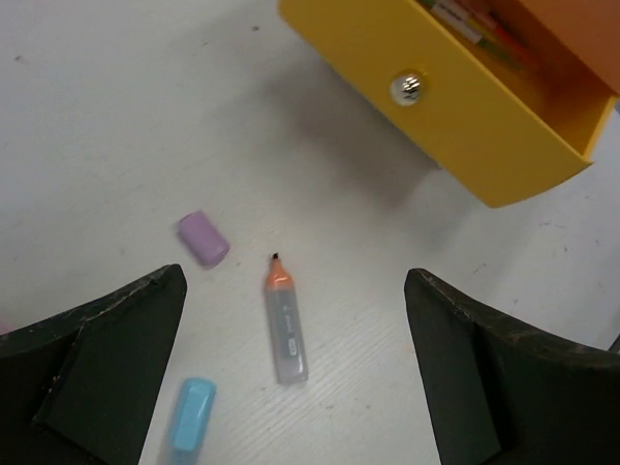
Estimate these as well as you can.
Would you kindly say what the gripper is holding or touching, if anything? The gripper does not appear to be holding or touching anything.
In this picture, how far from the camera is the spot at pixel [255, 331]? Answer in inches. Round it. about 13 inches
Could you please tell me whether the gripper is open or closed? The gripper is open, with a wide gap between its two fingers.
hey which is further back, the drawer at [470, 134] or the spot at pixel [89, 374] the drawer at [470, 134]
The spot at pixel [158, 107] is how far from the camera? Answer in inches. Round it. about 14 inches
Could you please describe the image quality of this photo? Slightly blurry and soft, low resolution
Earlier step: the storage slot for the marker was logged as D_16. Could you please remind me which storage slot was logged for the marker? Slot D_16
